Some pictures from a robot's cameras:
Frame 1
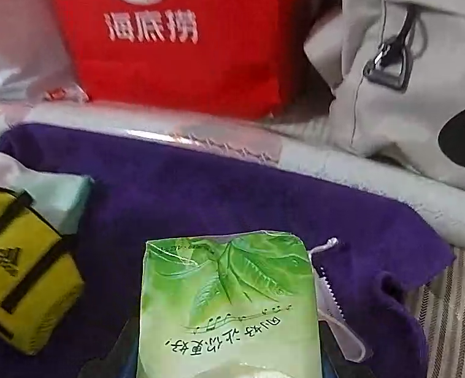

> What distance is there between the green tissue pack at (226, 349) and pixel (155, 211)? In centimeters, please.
My estimate is 18.2 centimetres.
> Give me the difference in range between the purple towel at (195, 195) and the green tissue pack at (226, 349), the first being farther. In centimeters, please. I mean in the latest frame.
17.2 centimetres behind.
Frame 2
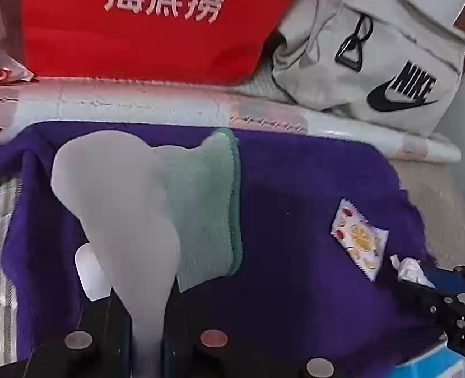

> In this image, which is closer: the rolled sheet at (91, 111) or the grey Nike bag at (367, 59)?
That would be the rolled sheet.
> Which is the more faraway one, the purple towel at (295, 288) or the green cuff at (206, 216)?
The purple towel, it's more distant.
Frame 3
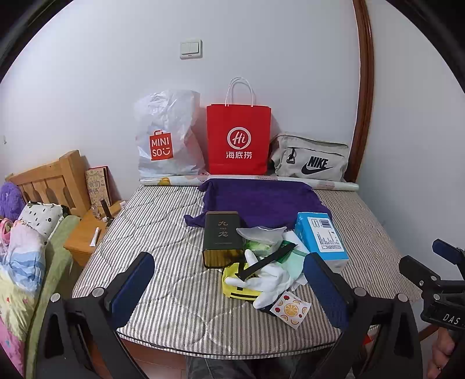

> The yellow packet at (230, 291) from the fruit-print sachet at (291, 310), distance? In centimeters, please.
I'd say 12.0 centimetres.
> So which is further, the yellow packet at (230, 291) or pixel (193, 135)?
Pixel (193, 135), I'd say.
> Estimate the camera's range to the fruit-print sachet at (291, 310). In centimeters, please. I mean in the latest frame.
Maybe 27.4 centimetres.
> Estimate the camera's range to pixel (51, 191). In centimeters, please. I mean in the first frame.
Pixel (51, 191) sits about 26.2 centimetres away.
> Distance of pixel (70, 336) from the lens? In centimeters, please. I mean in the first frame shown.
Depth: 19.8 centimetres.
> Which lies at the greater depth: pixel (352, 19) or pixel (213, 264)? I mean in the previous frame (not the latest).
My answer is pixel (352, 19).
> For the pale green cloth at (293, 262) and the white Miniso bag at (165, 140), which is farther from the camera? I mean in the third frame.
The white Miniso bag is further away.
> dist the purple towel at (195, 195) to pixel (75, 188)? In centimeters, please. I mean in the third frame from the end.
The distance is about 9.2 centimetres.
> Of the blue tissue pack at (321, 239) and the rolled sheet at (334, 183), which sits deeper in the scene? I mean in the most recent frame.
The rolled sheet sits farther back.
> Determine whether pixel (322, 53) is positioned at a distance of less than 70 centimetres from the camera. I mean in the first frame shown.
Yes.
